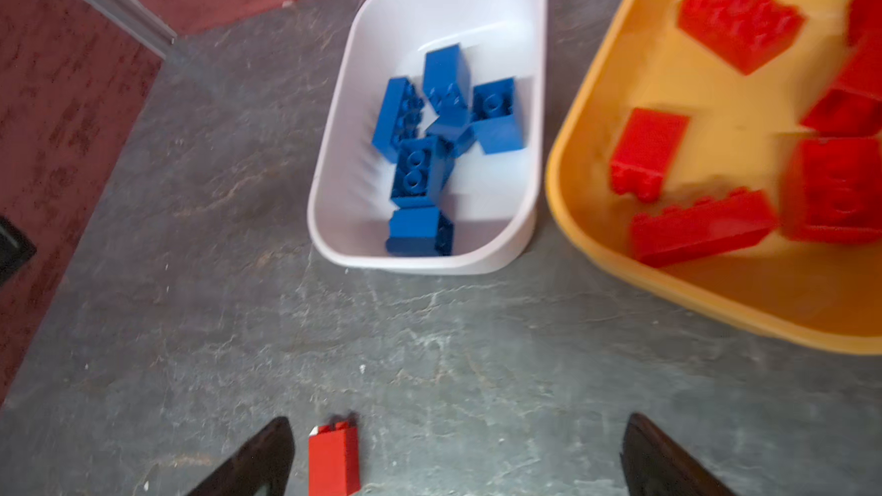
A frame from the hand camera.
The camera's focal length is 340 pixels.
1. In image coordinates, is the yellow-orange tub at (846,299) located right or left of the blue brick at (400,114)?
right
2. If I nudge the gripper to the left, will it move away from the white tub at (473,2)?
yes
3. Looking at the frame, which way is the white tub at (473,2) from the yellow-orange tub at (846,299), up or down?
up
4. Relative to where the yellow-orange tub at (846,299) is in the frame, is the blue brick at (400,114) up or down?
up
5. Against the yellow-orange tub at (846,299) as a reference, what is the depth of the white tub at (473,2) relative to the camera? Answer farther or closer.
farther
